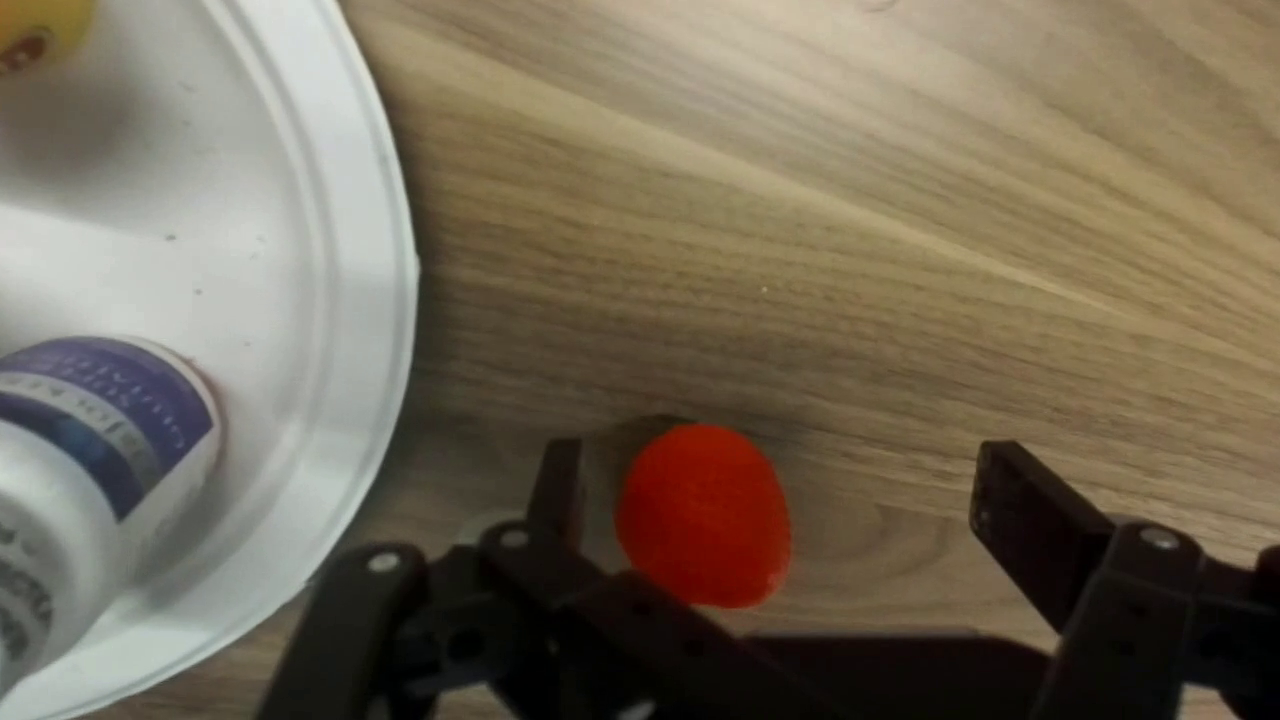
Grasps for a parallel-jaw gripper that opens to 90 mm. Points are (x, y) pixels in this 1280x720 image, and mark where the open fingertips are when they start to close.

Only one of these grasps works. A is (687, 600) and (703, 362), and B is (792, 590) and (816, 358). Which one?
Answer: A

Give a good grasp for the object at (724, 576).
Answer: [[581, 551], [789, 423]]

